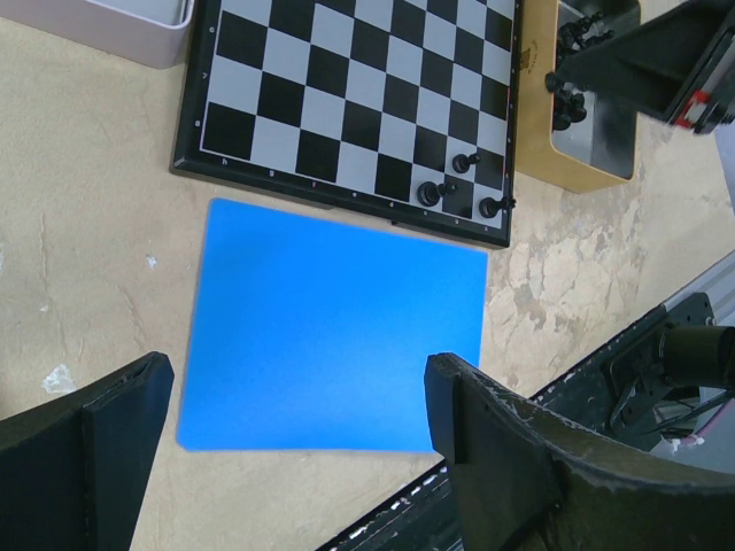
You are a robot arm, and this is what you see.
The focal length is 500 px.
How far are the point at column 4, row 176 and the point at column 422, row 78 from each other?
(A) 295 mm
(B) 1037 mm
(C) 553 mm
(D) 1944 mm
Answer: A
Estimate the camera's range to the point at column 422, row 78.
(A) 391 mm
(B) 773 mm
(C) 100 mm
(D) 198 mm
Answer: A
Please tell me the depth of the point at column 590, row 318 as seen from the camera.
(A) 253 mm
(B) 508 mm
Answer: B
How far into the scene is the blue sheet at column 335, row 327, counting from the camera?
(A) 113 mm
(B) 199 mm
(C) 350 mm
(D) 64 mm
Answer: C
